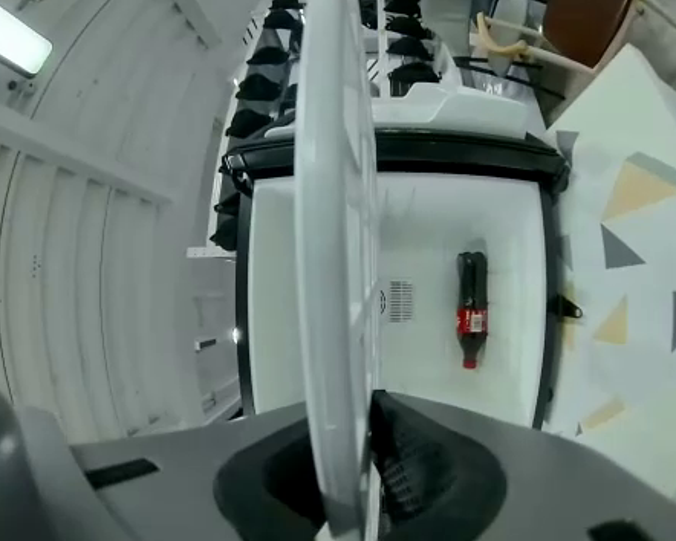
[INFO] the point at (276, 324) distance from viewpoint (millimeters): 363
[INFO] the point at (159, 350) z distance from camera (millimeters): 1540
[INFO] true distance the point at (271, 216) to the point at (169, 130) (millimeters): 2209
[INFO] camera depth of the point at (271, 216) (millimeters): 346
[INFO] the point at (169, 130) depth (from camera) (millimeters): 1646
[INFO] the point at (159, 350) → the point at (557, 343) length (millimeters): 2217
